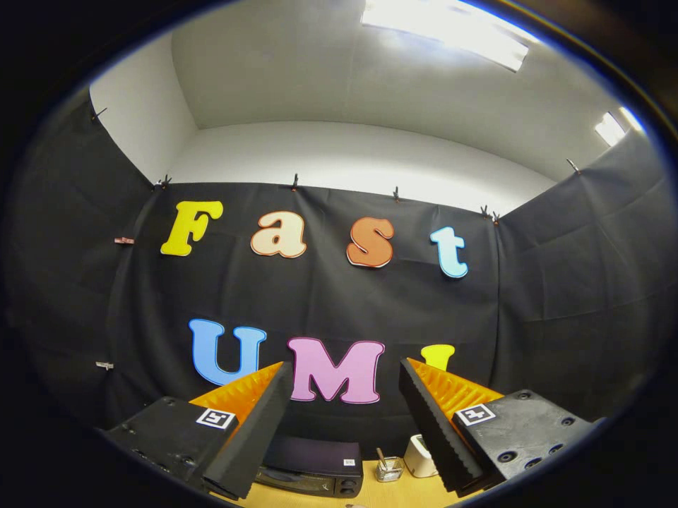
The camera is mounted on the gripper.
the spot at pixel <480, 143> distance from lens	162.5 cm.
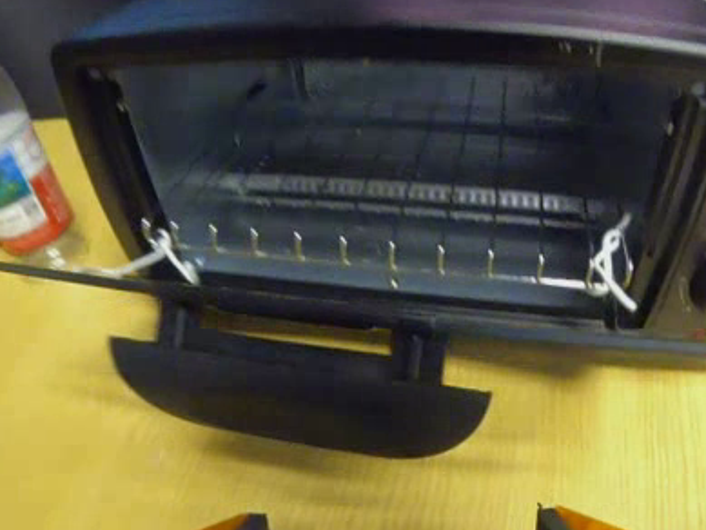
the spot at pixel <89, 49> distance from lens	19.9 cm.
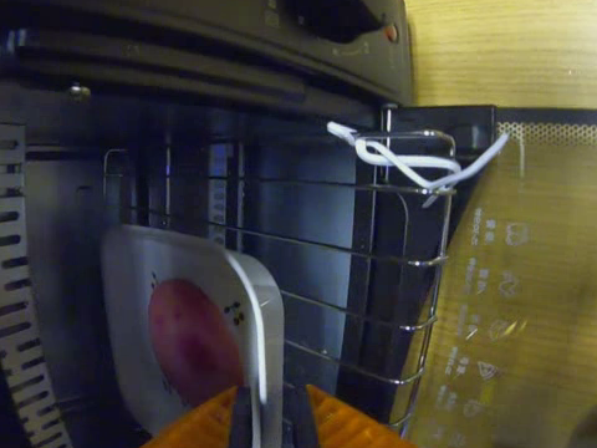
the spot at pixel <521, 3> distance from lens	13.3 cm.
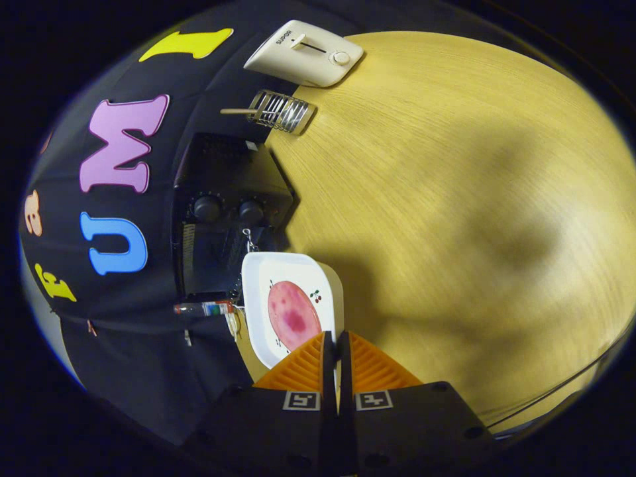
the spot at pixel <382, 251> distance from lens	21.1 cm.
